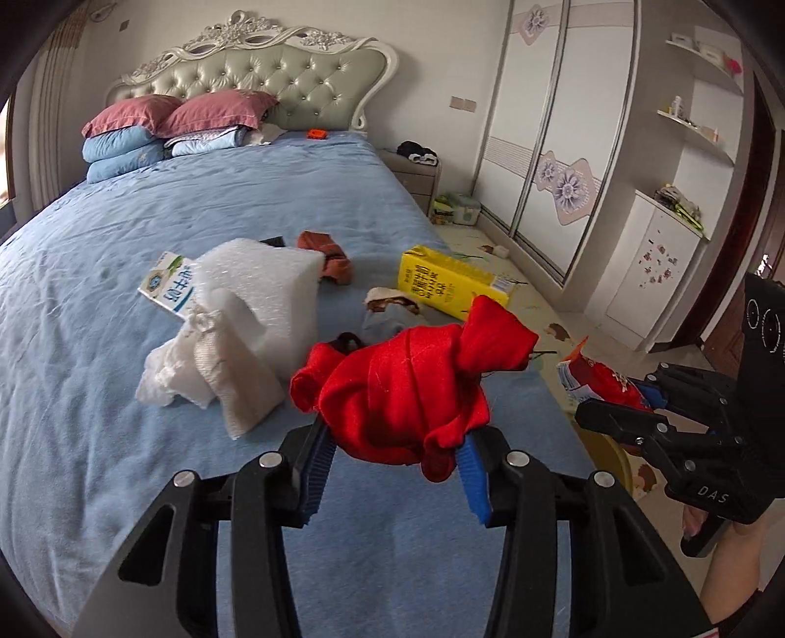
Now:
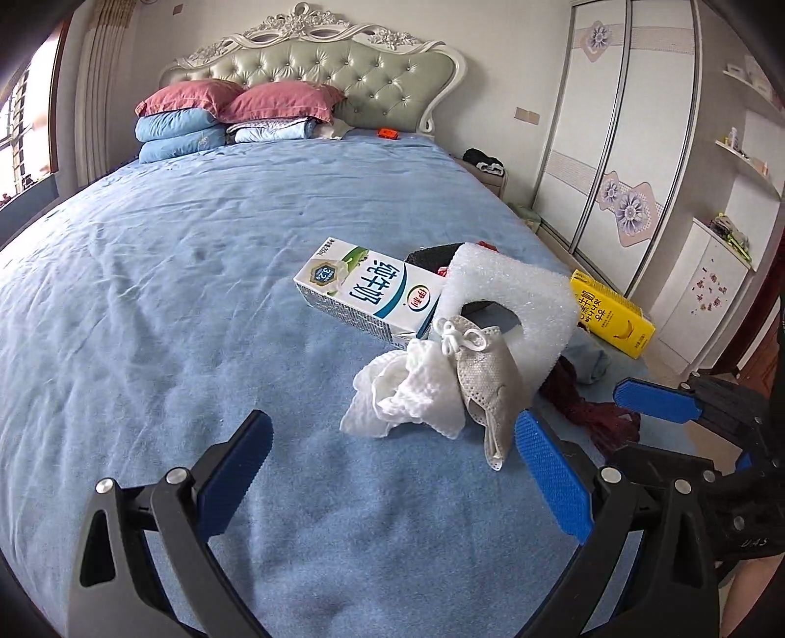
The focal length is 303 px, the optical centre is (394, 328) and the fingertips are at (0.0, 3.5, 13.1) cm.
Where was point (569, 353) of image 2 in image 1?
[367, 331]
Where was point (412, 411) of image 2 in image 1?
[164, 382]
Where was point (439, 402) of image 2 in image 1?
[182, 375]
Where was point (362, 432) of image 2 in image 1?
[153, 401]
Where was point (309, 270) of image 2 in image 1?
[148, 280]
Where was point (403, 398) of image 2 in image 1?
[163, 372]
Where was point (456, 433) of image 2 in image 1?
[205, 403]
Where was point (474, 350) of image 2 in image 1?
[202, 331]
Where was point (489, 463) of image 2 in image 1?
[231, 432]
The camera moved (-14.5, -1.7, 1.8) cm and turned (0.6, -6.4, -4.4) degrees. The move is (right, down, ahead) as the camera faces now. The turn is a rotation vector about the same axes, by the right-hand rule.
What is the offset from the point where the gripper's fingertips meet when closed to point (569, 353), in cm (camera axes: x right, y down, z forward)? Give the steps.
In image 1: (367, 331)
Lens distortion: too large to triangulate
Depth by eye ≈ 23.2 cm
Right of the camera ≈ 15.3 cm
Down from the camera ≈ 2.2 cm
Offset = (right, down, depth) - fingertips = (15.3, 2.2, 23.2) - (0.0, 3.5, 13.1) = (15.3, -1.3, 10.1) cm
Would closing now pinch that exact spot? no
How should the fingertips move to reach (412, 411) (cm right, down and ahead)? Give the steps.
In image 1: (164, 382)
Lens distortion: too large to triangulate
Depth by eye ≈ 15.2 cm
Right of the camera = (x - centre x) · depth / focal length = (412 - 394) · 15.2 / 303 = 0.9 cm
Down from the camera = (y - centre y) · depth / focal length = (411 - 328) · 15.2 / 303 = 4.2 cm
Offset = (right, down, depth) - fingertips = (0.9, 4.2, 15.2) - (0.0, 3.5, 13.1) = (0.9, 0.7, 2.1) cm
Would closing now pinch that exact spot? no
